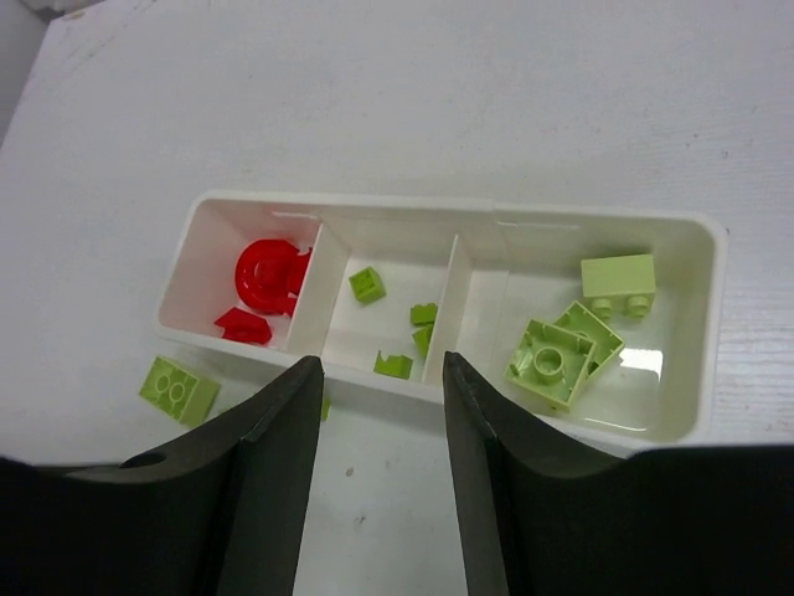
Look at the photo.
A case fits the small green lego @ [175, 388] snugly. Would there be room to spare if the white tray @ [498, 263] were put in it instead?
no
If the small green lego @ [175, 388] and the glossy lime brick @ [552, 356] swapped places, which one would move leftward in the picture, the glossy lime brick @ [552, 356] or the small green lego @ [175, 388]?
the glossy lime brick
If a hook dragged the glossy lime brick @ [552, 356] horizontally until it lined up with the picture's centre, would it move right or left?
left
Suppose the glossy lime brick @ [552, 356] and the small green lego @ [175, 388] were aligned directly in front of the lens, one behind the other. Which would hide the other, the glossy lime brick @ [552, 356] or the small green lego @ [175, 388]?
the glossy lime brick
